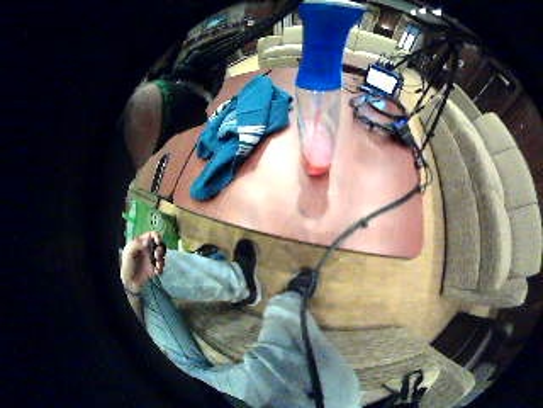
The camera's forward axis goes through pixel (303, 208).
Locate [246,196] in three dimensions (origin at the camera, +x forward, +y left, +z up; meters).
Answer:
(0.230, 0.107, 0.023)

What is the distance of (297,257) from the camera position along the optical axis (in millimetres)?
921

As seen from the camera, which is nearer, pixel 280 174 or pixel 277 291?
pixel 280 174

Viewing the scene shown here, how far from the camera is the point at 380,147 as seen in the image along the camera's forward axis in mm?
258

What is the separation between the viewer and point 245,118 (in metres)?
0.231

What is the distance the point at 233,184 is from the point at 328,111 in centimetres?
21.7

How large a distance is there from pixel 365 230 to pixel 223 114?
17.13 inches

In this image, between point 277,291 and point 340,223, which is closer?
point 340,223

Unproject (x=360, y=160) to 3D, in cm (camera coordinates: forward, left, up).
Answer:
(24.7, -11.9, 10.1)

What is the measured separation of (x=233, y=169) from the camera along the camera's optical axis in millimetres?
232

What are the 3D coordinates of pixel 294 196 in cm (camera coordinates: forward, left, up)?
(22.8, 1.7, 2.2)

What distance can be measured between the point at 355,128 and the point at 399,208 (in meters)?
0.219

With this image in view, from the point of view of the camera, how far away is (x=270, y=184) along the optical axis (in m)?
0.236

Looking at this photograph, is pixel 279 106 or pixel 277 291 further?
pixel 277 291

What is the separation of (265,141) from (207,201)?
183mm

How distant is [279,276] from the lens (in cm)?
89.5

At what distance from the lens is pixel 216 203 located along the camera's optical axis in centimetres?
23.0

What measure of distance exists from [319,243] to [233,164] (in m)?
0.222

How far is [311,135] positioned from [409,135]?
1.002ft

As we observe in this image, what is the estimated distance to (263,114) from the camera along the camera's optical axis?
0.234 meters

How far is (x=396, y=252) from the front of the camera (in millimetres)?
190
